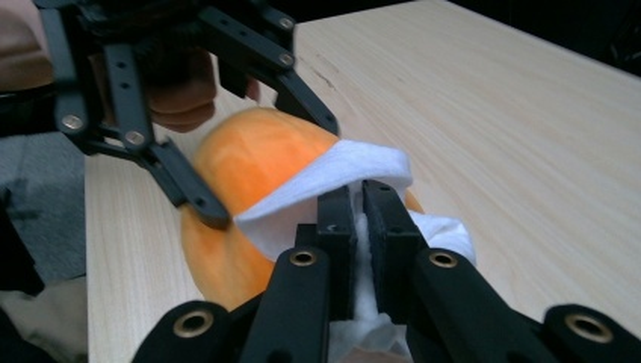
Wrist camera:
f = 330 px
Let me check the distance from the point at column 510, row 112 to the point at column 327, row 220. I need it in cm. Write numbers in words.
Thirty-four centimetres.
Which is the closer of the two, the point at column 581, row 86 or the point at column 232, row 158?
The point at column 232, row 158.
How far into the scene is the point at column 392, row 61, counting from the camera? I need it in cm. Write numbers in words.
Forty-three centimetres.
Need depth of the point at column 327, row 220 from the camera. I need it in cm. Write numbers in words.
Eight centimetres.
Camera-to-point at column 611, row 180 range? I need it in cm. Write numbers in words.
Twenty-seven centimetres.
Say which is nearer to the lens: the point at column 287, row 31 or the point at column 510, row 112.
The point at column 287, row 31.
